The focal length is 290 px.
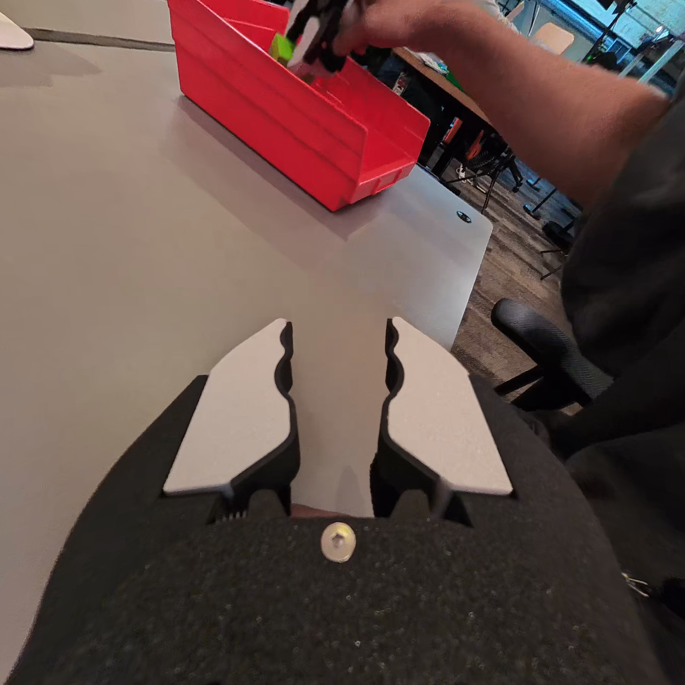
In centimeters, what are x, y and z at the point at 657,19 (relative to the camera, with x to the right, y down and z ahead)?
(430.7, -442.0, 393.2)

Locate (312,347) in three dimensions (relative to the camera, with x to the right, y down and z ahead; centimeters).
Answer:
(-2.6, 0.4, 24.8)

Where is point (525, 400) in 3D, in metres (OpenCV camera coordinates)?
(0.305, 0.097, 0.479)

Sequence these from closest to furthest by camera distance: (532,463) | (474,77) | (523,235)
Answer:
(532,463), (474,77), (523,235)

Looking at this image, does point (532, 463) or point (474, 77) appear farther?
point (474, 77)

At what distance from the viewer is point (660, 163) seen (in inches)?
9.29

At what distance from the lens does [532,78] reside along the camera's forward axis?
314 millimetres

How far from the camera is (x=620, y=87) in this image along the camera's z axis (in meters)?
0.272

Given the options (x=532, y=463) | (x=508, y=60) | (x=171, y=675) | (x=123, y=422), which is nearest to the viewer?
(x=171, y=675)

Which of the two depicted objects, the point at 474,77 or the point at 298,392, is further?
the point at 474,77

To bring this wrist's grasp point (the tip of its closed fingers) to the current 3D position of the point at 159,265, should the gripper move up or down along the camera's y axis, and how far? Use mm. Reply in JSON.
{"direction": "up", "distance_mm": 52}

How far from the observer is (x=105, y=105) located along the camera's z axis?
30.8cm

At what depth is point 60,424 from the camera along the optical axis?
0.505ft

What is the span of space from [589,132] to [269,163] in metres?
0.355

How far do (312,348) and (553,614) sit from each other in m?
0.216

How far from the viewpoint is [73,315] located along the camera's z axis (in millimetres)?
185

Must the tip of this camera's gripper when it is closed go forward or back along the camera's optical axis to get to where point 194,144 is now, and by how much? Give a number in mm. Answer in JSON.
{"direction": "forward", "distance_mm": 191}

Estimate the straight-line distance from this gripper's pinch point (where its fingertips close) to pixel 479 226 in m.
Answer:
0.546

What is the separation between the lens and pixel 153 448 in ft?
0.226

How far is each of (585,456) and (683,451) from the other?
0.066m

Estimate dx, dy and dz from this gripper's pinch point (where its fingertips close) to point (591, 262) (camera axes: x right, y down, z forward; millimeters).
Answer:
(258, -73, 153)

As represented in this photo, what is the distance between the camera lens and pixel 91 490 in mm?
145

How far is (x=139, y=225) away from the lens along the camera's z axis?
243mm

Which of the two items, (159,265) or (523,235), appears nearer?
(159,265)

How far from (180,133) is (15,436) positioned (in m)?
0.350

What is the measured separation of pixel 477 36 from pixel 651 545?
19.91 inches

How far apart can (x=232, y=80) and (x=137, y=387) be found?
362 mm
